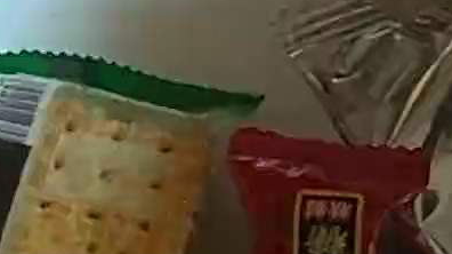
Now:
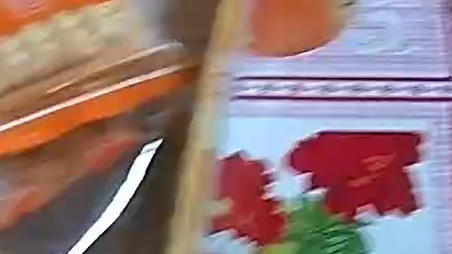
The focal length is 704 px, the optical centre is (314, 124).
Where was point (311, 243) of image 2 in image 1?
out of view
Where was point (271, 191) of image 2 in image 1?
out of view
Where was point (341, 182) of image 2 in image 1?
out of view
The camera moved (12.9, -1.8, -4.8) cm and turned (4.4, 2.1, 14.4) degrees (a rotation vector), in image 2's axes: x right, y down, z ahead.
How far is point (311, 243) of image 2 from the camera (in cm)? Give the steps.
In image 1: out of view, so can't triangulate
Depth by eye: about 19.0 cm
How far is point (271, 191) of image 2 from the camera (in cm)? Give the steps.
In image 1: out of view, so can't triangulate
Depth by eye: about 20.0 cm
